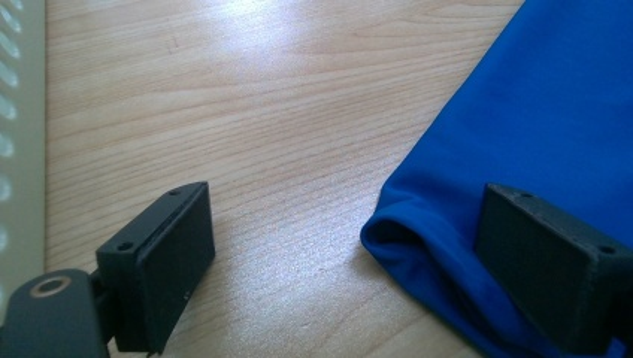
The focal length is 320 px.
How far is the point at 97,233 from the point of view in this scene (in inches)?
4.04

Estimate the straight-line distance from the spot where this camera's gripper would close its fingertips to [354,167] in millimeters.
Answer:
11

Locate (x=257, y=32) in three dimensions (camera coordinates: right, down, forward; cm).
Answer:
(-2.7, -6.9, 15.1)

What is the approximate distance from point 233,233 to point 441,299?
0.063m

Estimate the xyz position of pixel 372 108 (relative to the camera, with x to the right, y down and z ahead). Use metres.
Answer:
(0.023, -0.028, 0.129)

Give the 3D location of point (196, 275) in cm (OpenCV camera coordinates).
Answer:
(-2.9, 2.4, 7.9)

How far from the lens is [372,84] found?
0.444 ft

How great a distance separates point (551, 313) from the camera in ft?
0.210

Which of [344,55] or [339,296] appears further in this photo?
[344,55]

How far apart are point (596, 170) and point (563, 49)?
6.8cm

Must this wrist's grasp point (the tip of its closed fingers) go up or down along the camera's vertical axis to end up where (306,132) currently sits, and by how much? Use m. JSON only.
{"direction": "up", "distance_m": 0.024}

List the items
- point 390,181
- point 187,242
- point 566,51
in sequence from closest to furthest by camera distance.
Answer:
point 187,242, point 390,181, point 566,51

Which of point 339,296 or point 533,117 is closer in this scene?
point 339,296

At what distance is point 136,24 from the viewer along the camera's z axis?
15.3 centimetres

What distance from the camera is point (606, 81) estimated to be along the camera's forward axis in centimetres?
12.8

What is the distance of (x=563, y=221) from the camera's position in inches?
2.61

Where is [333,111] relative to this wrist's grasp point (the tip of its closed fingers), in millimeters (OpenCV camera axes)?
(-3, -33, 16)

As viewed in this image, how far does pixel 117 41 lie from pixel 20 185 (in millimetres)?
83

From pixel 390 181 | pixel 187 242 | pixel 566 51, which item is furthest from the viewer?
pixel 566 51

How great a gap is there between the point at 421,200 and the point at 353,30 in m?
0.097

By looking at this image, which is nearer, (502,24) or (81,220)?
(81,220)

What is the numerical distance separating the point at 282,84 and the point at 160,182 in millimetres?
62

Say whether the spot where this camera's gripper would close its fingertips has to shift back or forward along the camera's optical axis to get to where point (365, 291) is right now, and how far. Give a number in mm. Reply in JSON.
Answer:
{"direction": "back", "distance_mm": 18}

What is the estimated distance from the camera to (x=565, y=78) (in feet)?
0.423

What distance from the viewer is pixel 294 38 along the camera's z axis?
0.490ft

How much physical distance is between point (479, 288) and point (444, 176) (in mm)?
33

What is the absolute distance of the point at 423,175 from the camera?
0.097 metres
